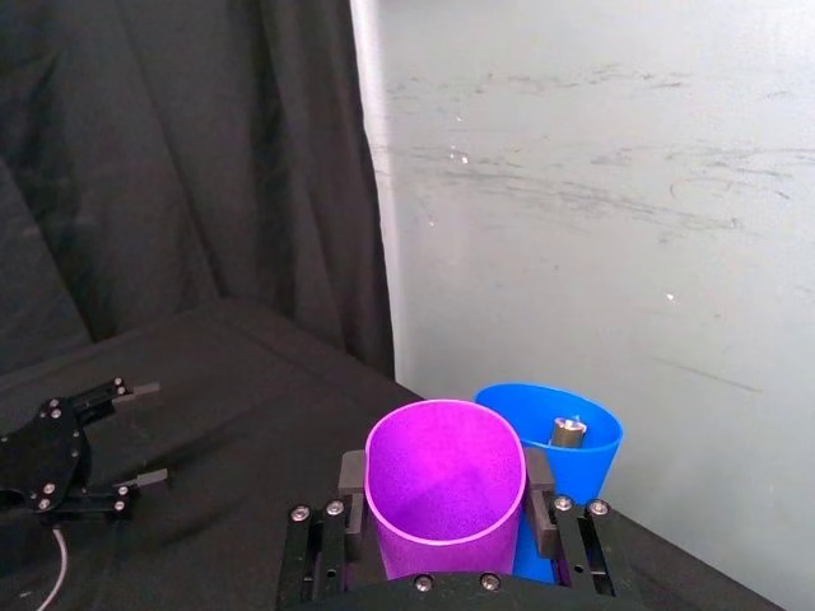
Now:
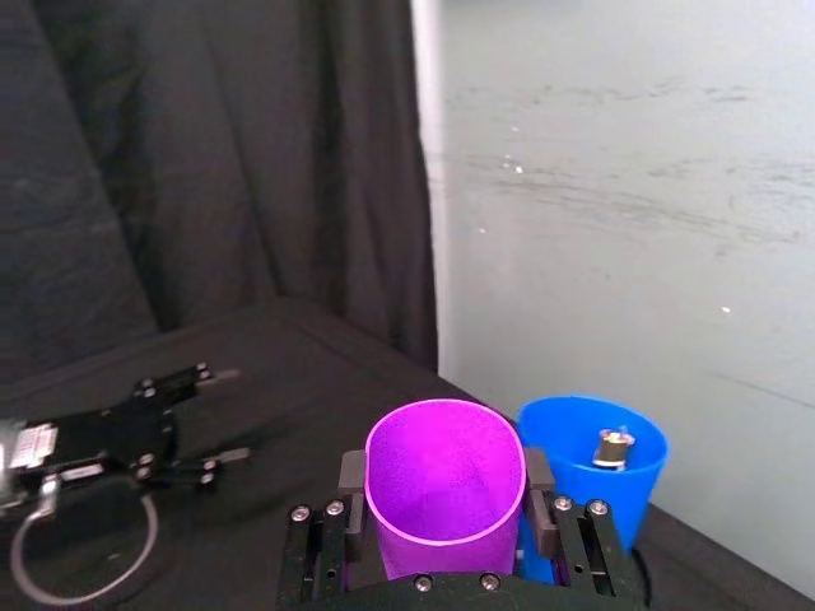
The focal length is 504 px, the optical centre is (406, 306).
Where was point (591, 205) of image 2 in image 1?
[537, 195]
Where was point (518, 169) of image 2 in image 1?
[464, 160]
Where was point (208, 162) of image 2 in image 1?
[136, 158]
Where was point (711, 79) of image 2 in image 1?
[647, 65]
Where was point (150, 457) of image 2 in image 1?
[53, 487]
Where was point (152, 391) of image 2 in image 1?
[57, 412]
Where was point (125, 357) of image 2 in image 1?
[52, 370]
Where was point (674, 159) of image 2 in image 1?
[615, 147]
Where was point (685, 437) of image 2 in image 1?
[637, 425]
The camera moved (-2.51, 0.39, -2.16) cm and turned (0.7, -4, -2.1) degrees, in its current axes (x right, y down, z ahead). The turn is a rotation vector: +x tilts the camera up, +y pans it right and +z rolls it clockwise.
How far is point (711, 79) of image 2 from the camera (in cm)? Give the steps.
Match in image 1: (647, 65)
Lens distortion: small
Without the rotation = (647, 65) rotated by (-0.7, 4, 2.1) degrees = (699, 74)
Parallax in x = 699 − 711 = -12 px
Pixels from centre = 699 − 406 = 293 px
Depth = (focal length × move right − pixels from centre × move ahead) / parallax = (504 × (-2.51) − 293 × (-2.16)) / (-12) = (-1265.04 − (-632.88)) / (-12) = -632.16 / (-12) = 52.7 cm
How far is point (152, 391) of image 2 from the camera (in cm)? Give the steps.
Match in image 1: (57, 412)
Lens distortion: small
Without the rotation = (57, 412) rotated by (-0.7, 4, 2.1) degrees = (102, 402)
Parallax in x = 102 − 152 = -50 px
Pixels from centre = 102 − 406 = -304 px
Depth = (focal length × move right − pixels from centre × move ahead) / parallax = (504 × (-2.51) − (-304) × (-2.16)) / (-50) = (-1265.04 − 656.64) / (-50) = -1921.68 / (-50) = 38.4 cm
